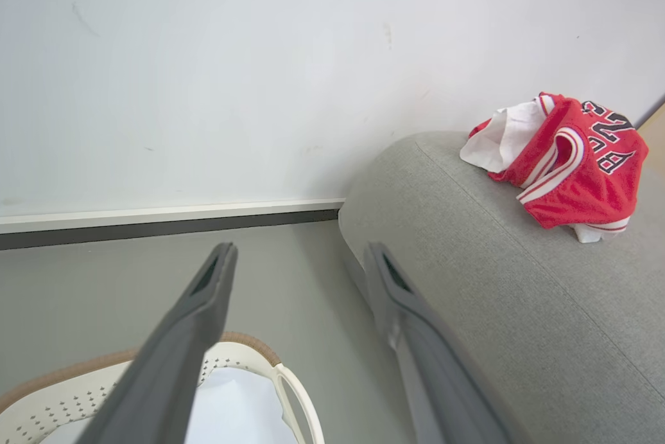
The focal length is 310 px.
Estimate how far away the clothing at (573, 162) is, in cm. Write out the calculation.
Actual size ≈ 19.5 cm
Endpoints: (507, 108), (633, 212)
Size in pixels = √((633 - 507)² + (212 - 108)²) = 163 px
Depth = focal length × actual size / size in pixels = 310 × 19.5 / 163 = 37.1 cm
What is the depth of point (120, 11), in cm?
35.3
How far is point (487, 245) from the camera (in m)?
0.398
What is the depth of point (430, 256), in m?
0.452
